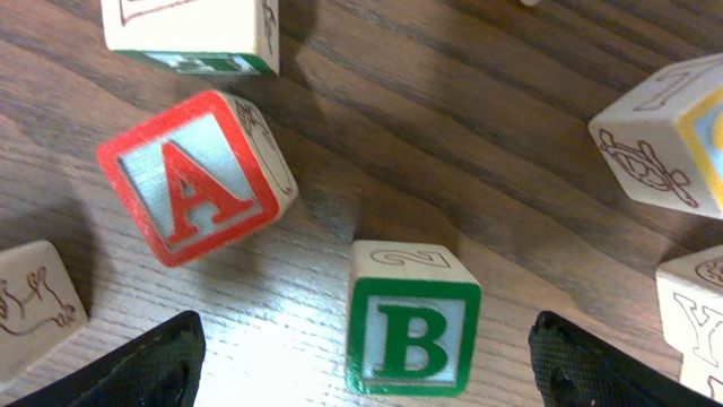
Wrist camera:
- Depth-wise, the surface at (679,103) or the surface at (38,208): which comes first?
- the surface at (679,103)
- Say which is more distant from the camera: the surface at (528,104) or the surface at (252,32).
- the surface at (528,104)
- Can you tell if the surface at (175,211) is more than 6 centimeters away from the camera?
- yes
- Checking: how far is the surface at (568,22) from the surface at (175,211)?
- ~11 centimeters
